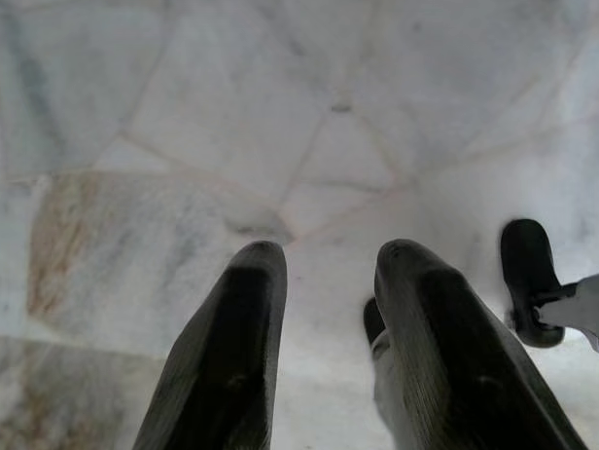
Input: How far away from the viewer does the spot at pixel (17, 418) sit, in cm?
Output: 76.0
Input: Less than 85 cm from the camera: is that where the spot at pixel (530, 308) is? True or false?
Output: true
Input: Check which of the spot at pixel (77, 57) and the spot at pixel (211, 126) is farther from the camera.
Output: spot at pixel (77, 57)
Input: the depth at the spot at pixel (376, 46), in cm?
Output: 67.1
Input: distance from the spot at pixel (17, 418) to the spot at pixel (376, 46), in cm?
Output: 95.5
Input: Not the pixel distance, the real one: how far is the spot at pixel (77, 57) from the spot at pixel (563, 206), in cm?
Output: 96.4
Input: distance from camera to the spot at pixel (337, 262), in cm?
Output: 66.9
